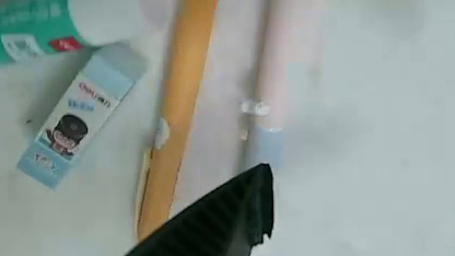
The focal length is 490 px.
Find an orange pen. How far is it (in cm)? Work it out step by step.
Position in the image: (184, 61)
Edges: (163, 79), (202, 87)
Apparent size = √((202 - 163)² + (87 - 79)²) = 40 px
Physical size ≈ 1.4 cm
Distance = focal length × physical size / apparent size = 490 × 1.4 / 40 = 17.1 cm
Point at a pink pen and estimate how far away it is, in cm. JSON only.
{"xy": [288, 28], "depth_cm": 16.2}
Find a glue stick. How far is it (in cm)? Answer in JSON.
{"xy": [37, 28], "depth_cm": 14.8}
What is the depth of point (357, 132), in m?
0.180
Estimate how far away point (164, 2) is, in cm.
16.0
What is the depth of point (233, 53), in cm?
16.7
